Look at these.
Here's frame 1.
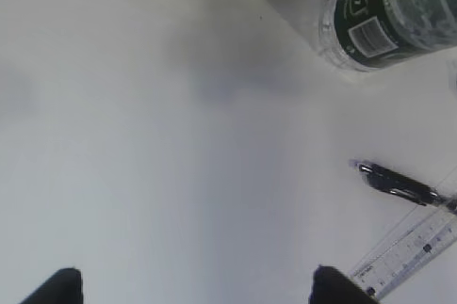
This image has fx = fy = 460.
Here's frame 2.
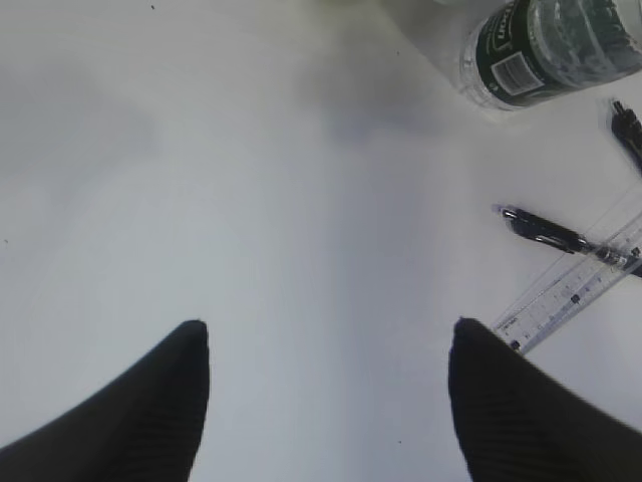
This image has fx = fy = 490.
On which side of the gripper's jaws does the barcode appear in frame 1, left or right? Right
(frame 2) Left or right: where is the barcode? Right
